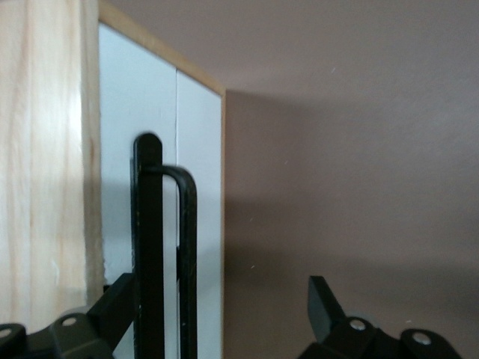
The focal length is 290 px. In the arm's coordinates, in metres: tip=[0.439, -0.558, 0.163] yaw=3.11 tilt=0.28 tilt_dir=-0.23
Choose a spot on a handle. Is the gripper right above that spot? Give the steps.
Handle: at (185, 255)
Where the gripper would land: (273, 232)
Error right in the picture ≈ -0.026 m
Error up in the picture ≈ 0.017 m (measured parallel to the ground, though from here the point appears below the landing spot)
Picture right, in the arm's axes = (cos(yaw), sin(yaw)) = (cos(3.11), sin(3.11)) = (-1.000, 0.032)
Picture up, in the arm's axes = (-sin(yaw), cos(yaw)) = (-0.032, -1.000)
Move = error right * picture right + error up * picture up = -0.026 * (-1.000, 0.032) + 0.017 * (-0.032, -1.000) = (0.025, -0.018) m
Goal = tip + move = (0.439, -0.558) + (0.025, -0.018) = (0.464, -0.576) m
Length of the move = sqrt(0.025^2 + (-0.018)^2) = 0.031 m
Lined up (within 0.02 m)? 0.031 >= 0.02, so no
